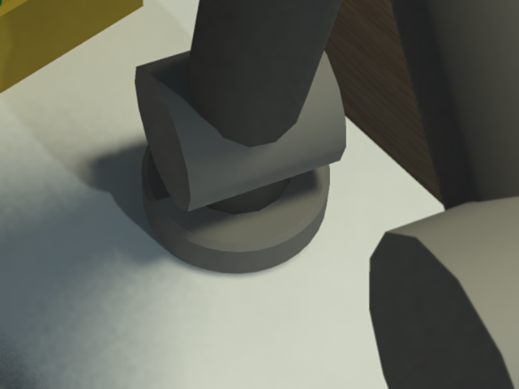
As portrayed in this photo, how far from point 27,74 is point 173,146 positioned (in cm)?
20.6

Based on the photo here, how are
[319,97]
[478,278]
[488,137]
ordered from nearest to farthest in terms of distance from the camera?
1. [478,278]
2. [488,137]
3. [319,97]

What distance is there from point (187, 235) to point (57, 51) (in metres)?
0.20

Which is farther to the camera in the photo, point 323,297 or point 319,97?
point 323,297

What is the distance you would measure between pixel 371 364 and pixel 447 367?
1.740 feet

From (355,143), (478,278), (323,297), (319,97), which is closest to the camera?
(478,278)

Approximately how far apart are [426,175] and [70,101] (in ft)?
1.00

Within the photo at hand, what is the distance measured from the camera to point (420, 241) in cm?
34.5

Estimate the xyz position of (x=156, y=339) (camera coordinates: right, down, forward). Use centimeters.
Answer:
(-6.5, 9.1, 88.4)

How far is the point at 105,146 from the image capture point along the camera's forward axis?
96.6 centimetres

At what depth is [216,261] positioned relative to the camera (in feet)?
2.95

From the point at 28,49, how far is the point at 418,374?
649 mm

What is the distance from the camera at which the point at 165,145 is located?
0.85 meters

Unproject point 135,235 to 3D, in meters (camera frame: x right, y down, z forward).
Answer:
(-0.082, 0.027, 0.927)

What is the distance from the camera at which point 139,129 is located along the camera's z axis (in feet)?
3.20

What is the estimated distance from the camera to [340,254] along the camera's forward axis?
92.5 cm

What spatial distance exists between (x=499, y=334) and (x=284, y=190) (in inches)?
23.20

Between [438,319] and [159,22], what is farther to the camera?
[159,22]

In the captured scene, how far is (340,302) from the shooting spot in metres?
0.91

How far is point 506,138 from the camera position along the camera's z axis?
365 millimetres

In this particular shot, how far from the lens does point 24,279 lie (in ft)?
2.97

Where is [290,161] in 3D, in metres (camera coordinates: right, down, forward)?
(0.019, -0.020, 0.847)

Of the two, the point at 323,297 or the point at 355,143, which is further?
the point at 355,143
